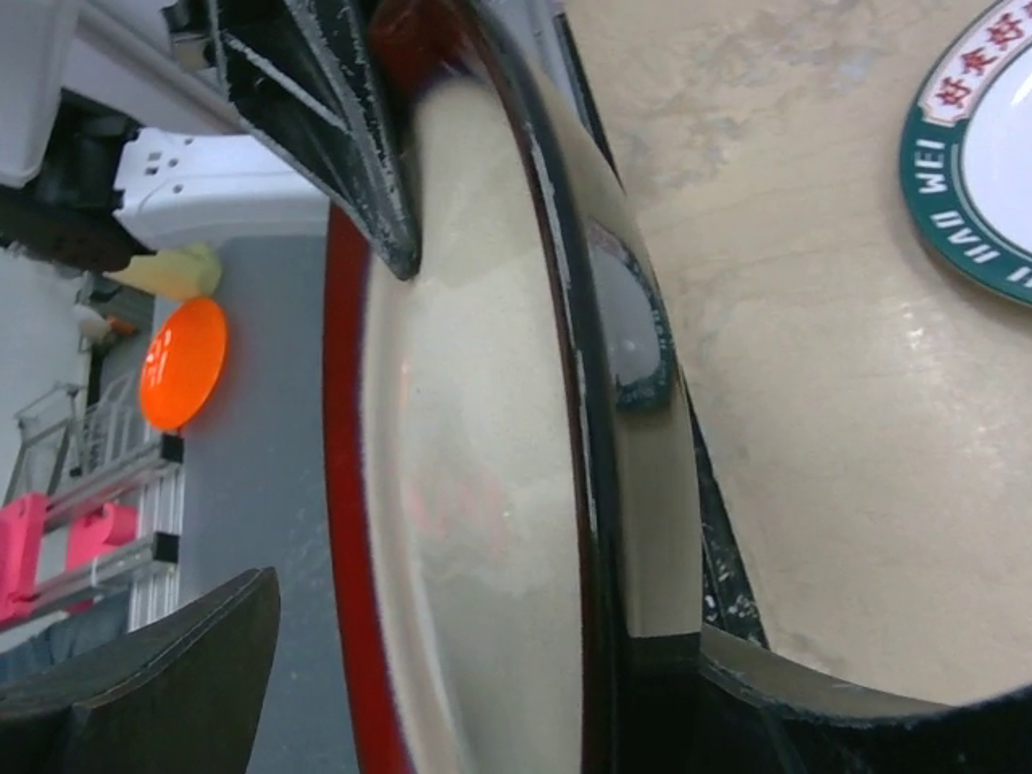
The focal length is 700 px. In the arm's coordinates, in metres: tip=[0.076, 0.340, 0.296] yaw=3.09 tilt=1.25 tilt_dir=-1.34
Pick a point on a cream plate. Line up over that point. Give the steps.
Cream plate: at (1003, 160)
Where the gripper would land: (467, 577)
Offset right in the picture ≈ 0.149 m
Offset up in the picture ≈ 0.212 m
Picture right, in the arm's axes = (cos(yaw), sin(yaw)) = (cos(3.09), sin(3.09)) = (-0.999, 0.052)
Picture up, in the arm's axes = (-sin(yaw), cos(yaw)) = (-0.052, -0.999)
Move = offset right × picture right + offset up × picture up = 0.149 × (-0.999, 0.052) + 0.212 × (-0.052, -0.999) = (-0.160, -0.204) m
Goal = tip + move = (0.076, 0.340) + (-0.160, -0.204) = (-0.084, 0.136) m
Distance to move = √((-0.160)² + (-0.204)²) = 0.259 m
Lined up before the move (within 0.02 m)? 0.259 ≥ 0.02, so no
